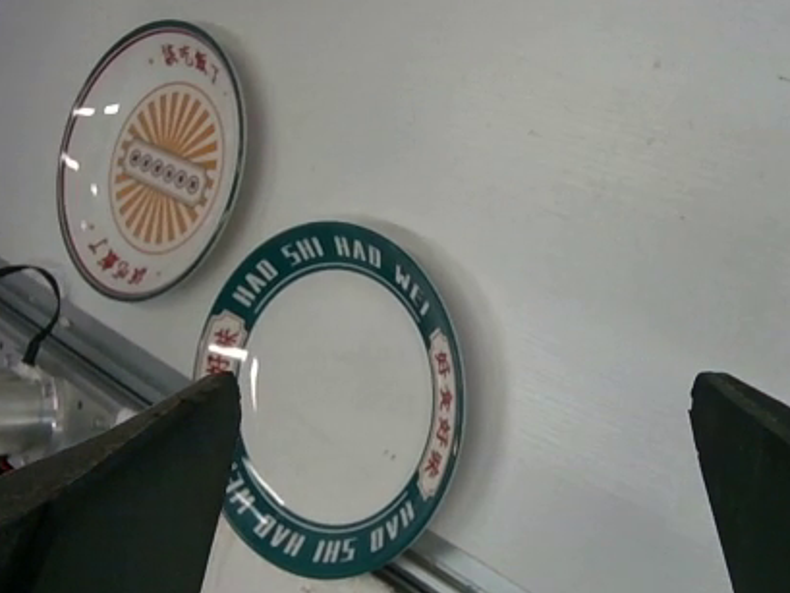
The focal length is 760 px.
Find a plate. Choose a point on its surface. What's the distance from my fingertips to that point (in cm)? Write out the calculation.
Where the fingertips would meet: at (461, 393), depth ≈ 14.9 cm
Plate: at (155, 138), depth ≈ 54.6 cm
Forward = object depth - fingertip depth = 54.6 - 14.9 = 39.7 cm
Right of the fingertips ≈ -22.6 cm
Down from the fingertips ≈ -12.1 cm
Straight-line distance = √(forward² + right² + down²) = √(39.7² + (-22.6)² + (-12.1)²) = 47.3 cm
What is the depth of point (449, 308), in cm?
41.0
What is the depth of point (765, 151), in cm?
33.5
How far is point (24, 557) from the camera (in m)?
0.078
